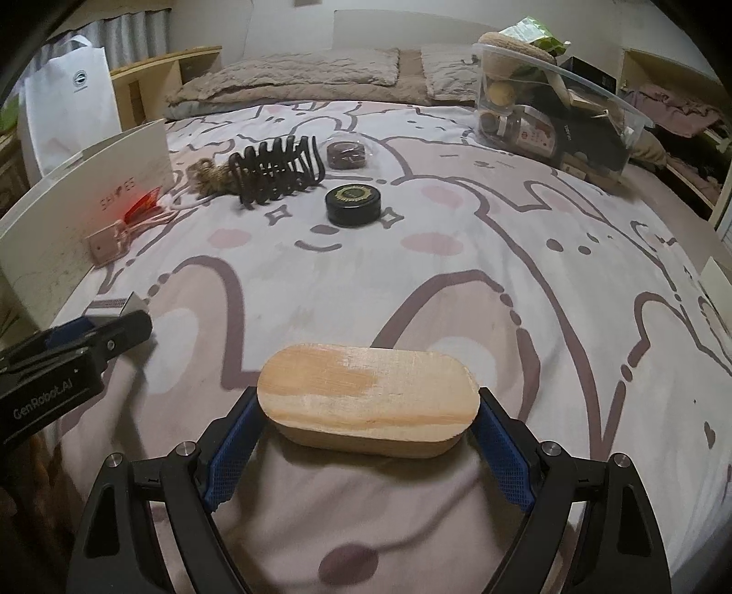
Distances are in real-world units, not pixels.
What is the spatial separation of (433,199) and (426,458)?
23.8cm

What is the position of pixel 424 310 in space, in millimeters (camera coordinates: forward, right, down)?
(164, 33, -3)

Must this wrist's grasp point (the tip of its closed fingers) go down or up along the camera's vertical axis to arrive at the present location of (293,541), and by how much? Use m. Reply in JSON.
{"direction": "down", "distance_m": 0.052}

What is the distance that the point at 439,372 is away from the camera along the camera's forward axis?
104mm

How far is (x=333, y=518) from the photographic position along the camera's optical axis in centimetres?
8.9

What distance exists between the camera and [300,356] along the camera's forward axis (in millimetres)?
111

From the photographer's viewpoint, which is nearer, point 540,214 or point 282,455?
point 282,455

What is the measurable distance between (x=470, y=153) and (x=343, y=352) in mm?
431

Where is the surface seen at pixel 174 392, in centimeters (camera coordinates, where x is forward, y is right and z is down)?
(12.3, -10.5, 4.2)

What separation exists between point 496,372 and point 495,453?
2.39 inches

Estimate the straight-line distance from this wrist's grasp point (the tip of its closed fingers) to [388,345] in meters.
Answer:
0.029

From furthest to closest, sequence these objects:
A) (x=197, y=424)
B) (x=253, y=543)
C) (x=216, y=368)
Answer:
(x=216, y=368), (x=197, y=424), (x=253, y=543)

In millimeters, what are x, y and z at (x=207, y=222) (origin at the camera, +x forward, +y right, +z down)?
(238, -161, -92)

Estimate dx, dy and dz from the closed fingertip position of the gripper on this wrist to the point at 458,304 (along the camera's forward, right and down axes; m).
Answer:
(0.039, 0.054, -0.042)

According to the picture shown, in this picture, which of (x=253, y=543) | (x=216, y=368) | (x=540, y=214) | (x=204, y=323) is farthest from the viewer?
(x=540, y=214)

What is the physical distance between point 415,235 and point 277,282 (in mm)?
112

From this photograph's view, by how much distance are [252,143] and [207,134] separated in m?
0.208

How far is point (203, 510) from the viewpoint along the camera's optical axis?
0.155 feet

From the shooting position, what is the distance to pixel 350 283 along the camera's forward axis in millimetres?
179

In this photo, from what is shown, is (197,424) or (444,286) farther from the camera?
(444,286)

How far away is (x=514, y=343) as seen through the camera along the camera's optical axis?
0.149m

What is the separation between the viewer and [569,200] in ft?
0.994

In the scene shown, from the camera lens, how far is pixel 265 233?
0.721ft

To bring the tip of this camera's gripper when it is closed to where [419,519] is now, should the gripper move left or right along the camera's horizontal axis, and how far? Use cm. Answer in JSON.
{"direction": "right", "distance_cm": 1.9}

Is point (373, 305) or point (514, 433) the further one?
point (373, 305)

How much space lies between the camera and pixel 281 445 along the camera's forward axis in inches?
4.32

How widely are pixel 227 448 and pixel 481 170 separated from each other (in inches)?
16.10
